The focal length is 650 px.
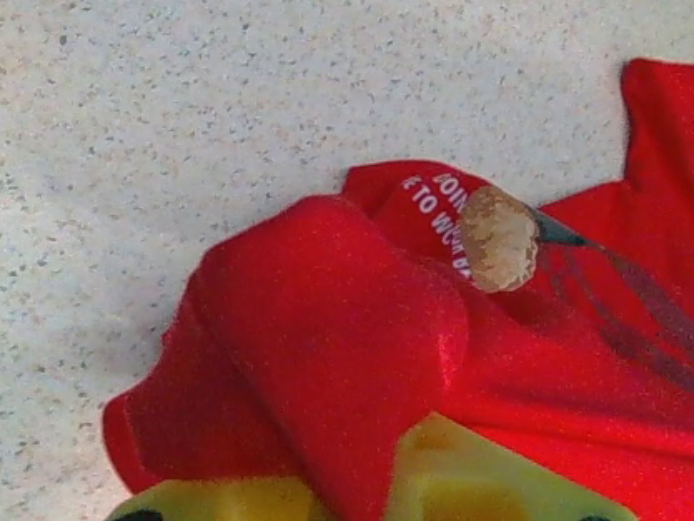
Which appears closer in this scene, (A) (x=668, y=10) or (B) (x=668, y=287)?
(B) (x=668, y=287)

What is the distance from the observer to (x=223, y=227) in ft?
1.089

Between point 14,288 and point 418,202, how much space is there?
0.205 meters

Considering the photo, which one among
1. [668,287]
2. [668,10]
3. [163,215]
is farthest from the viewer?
[668,10]

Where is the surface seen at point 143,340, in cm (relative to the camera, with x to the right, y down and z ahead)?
(-9.5, 3.7, 30.9)

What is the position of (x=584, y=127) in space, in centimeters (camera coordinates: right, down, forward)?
(17.0, -9.5, 45.2)

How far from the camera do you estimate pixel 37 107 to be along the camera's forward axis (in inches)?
11.88

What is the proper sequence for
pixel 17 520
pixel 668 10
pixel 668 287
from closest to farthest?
1. pixel 17 520
2. pixel 668 287
3. pixel 668 10

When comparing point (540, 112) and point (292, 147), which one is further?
point (540, 112)

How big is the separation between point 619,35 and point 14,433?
1.559 feet

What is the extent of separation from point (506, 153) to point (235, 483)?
37.6 cm

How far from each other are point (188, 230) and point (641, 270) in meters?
0.296

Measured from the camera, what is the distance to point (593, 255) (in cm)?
40.7

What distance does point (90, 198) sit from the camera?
30.7 centimetres

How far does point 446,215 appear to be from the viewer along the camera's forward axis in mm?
360

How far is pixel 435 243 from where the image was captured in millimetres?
353

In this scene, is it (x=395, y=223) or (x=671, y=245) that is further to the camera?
(x=671, y=245)

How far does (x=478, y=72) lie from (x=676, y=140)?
0.167m

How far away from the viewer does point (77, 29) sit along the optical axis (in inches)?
12.35

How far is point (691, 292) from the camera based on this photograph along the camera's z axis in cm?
44.6

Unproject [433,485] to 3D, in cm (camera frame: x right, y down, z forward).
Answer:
(0.9, 2.4, 7.2)

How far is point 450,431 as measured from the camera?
0.082 metres

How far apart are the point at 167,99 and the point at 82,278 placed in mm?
99
